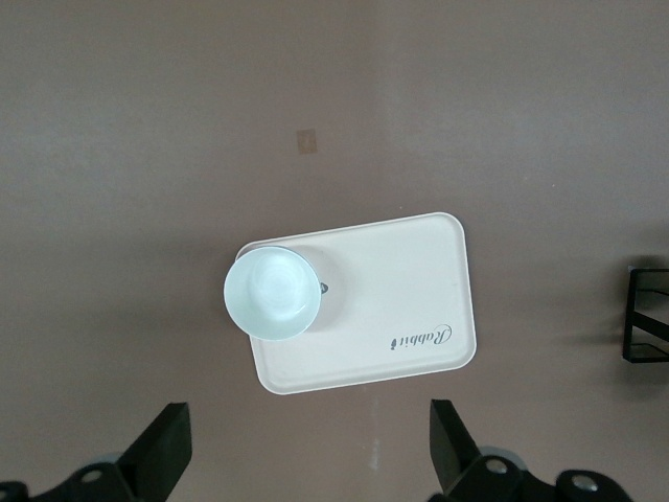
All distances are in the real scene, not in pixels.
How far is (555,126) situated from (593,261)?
0.19 m

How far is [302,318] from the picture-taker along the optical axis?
516 millimetres

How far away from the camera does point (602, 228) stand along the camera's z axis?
1.752 ft

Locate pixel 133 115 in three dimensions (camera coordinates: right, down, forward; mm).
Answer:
(-262, -179, 515)

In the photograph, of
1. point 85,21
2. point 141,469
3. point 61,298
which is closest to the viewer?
point 141,469

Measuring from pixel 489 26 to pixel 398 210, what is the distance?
249 millimetres

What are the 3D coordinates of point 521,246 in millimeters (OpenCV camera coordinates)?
(245, -12, 539)

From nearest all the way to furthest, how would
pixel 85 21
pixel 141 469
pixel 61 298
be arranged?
pixel 141 469 → pixel 85 21 → pixel 61 298

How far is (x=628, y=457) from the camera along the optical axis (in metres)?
0.59

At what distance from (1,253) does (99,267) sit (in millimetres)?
135

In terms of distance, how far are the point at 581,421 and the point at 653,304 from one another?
7.62 inches

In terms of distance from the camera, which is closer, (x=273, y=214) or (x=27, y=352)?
(x=273, y=214)

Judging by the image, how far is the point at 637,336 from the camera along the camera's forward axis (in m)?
0.55

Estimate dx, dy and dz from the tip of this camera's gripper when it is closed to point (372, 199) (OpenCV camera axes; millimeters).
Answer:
(56, -136, 366)

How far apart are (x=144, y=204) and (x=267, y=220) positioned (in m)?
0.16

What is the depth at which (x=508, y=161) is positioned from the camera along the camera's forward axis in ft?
1.71

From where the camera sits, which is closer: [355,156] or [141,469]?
[141,469]

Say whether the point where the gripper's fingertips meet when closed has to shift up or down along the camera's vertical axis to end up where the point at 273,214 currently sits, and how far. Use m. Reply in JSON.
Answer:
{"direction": "up", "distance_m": 0.116}

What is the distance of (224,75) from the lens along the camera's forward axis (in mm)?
506

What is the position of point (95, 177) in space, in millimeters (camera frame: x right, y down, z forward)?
(-319, -103, 529)

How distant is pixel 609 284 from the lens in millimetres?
547

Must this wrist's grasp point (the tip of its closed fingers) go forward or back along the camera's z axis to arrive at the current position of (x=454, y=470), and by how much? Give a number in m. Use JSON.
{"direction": "back", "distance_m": 0.047}

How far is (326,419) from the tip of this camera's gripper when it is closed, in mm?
456

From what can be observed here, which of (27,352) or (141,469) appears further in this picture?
(27,352)

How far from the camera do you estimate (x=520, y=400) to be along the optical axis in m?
0.58

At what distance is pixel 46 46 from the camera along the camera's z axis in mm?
502

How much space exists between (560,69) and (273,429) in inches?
24.32
